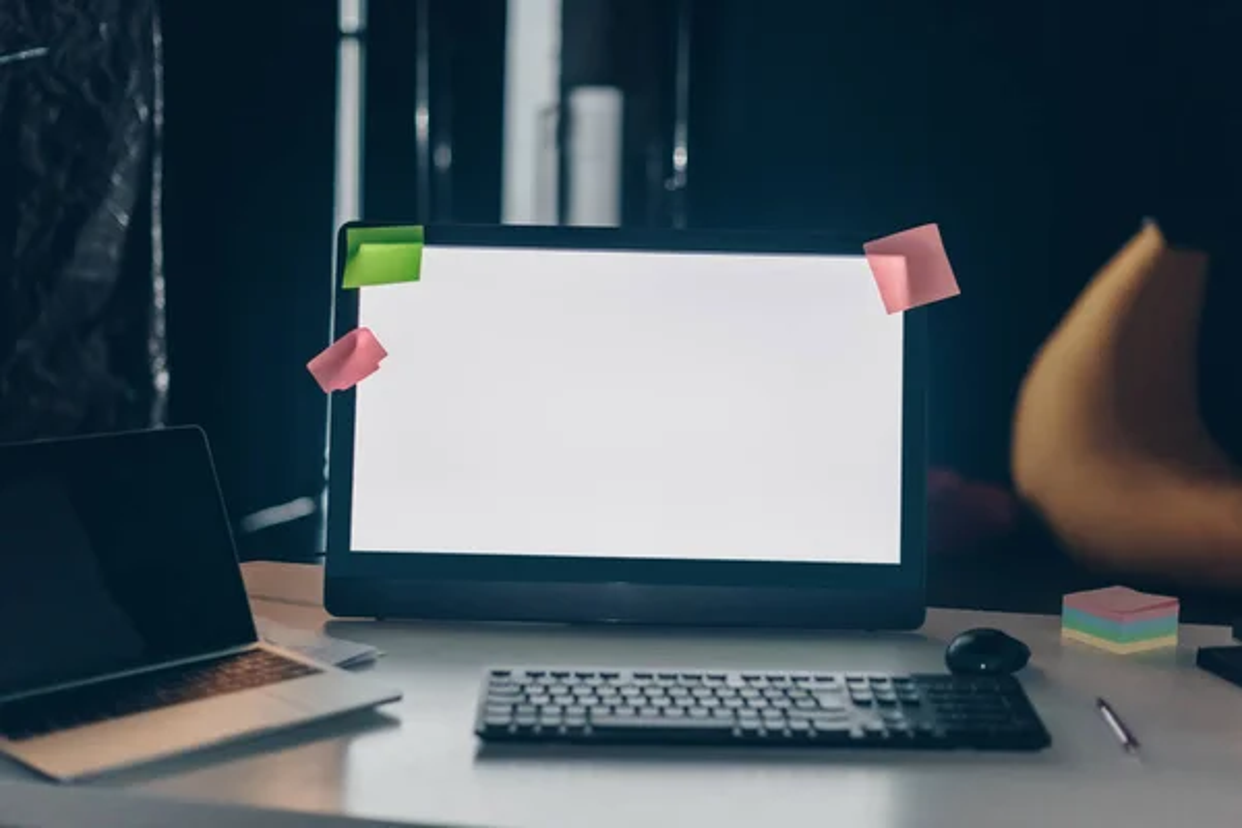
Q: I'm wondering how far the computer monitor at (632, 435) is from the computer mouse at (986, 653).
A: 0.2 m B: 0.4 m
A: B: 0.4 m
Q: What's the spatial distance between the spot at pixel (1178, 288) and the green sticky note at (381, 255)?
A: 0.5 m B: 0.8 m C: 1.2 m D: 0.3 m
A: B: 0.8 m
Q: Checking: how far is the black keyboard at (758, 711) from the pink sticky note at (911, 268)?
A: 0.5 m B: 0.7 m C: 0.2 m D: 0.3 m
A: A: 0.5 m
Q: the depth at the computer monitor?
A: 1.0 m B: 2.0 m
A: B: 2.0 m
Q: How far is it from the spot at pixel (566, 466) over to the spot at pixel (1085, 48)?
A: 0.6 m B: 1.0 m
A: A: 0.6 m
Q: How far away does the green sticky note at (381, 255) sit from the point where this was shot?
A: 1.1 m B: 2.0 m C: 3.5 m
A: B: 2.0 m
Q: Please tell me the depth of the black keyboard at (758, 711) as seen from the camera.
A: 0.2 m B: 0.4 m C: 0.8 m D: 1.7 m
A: D: 1.7 m
